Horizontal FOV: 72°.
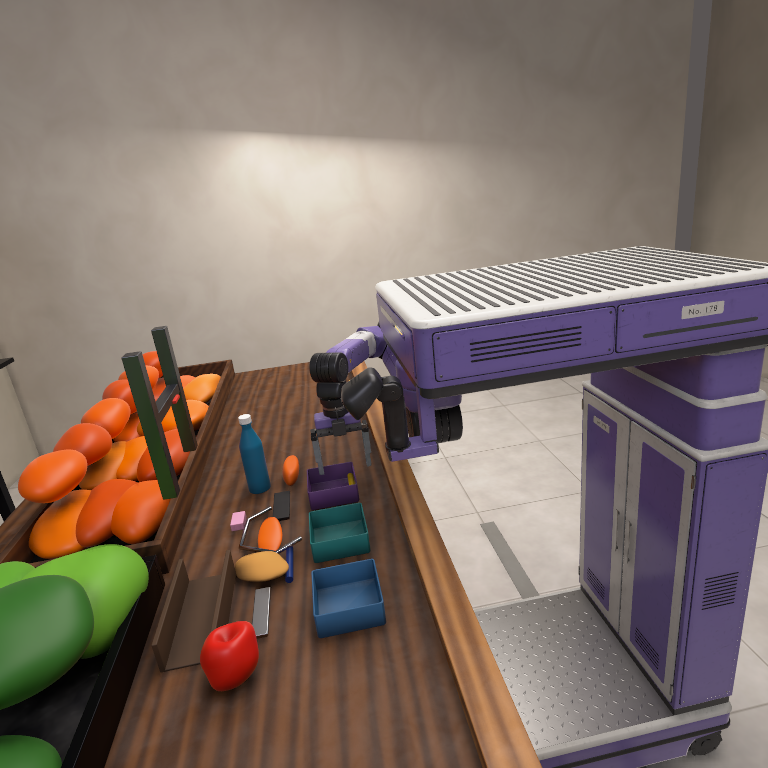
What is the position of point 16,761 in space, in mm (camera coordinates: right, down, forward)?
(-438, 450, 631)

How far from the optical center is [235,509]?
4.323ft

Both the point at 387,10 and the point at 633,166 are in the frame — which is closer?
the point at 387,10

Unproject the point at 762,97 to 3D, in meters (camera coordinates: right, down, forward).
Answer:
(2.468, -1.868, 3.452)

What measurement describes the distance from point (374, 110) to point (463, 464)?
2.354 m

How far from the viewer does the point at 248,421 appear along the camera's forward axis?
4.333 feet

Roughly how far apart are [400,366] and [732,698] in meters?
1.484

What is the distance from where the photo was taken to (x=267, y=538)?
3.802 feet

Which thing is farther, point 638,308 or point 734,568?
point 734,568

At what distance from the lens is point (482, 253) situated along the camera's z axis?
12.774 feet

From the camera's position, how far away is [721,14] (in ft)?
12.014

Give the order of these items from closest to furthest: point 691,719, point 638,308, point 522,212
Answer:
point 638,308 < point 691,719 < point 522,212

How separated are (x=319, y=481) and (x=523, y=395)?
2.851m

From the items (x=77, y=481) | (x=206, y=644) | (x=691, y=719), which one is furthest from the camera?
(x=691, y=719)

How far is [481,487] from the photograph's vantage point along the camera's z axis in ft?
9.337

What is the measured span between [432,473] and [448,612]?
2.162 meters

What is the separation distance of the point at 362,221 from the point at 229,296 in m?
1.067

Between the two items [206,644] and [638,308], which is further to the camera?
[638,308]

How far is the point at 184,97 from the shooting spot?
128.96 inches

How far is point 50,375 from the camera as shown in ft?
12.098

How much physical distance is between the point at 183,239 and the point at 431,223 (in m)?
1.702

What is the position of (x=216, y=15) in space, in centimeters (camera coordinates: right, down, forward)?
(-100.2, -220.4, 316.5)

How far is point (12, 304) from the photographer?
11.489ft
